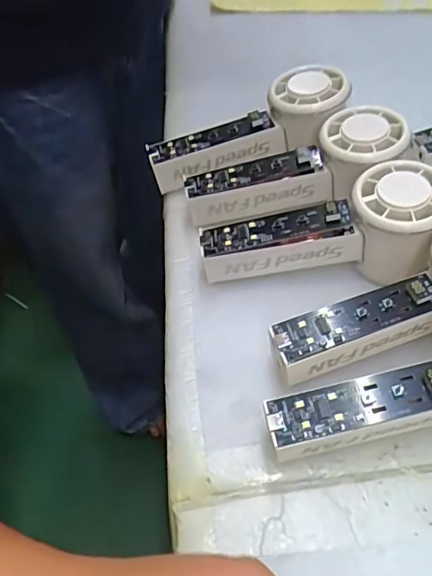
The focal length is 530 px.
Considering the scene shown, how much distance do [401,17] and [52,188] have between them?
1.364 feet

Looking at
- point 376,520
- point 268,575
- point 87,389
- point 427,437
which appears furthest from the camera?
point 87,389

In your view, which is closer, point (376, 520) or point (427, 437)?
point (376, 520)

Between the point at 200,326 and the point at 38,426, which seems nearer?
the point at 200,326

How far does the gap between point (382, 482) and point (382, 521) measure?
0.019m

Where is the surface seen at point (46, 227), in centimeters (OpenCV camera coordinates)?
(-18.9, -6.8, 59.5)

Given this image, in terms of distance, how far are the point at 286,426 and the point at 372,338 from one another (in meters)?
0.071

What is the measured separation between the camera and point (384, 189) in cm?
31.8

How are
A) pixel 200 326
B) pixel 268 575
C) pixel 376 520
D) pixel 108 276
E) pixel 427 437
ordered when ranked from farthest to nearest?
pixel 108 276, pixel 200 326, pixel 427 437, pixel 376 520, pixel 268 575

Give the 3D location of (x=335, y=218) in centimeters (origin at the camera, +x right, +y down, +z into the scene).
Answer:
(7.1, -4.1, 31.8)

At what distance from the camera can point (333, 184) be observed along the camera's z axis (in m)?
0.360

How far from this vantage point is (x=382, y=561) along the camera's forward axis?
0.808 ft

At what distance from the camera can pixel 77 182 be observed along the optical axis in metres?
0.540

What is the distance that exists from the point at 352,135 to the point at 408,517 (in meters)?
0.229

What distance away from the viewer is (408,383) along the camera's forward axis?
0.259 m

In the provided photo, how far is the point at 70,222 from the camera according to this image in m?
0.584

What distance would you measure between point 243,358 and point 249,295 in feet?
0.153

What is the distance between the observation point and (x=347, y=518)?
25.9 centimetres

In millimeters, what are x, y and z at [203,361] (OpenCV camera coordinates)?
(-7, 44, 317)

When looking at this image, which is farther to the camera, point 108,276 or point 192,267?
point 108,276

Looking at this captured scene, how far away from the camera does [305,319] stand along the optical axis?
0.292 m

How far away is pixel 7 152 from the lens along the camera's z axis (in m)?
0.506

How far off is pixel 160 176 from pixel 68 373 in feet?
2.395
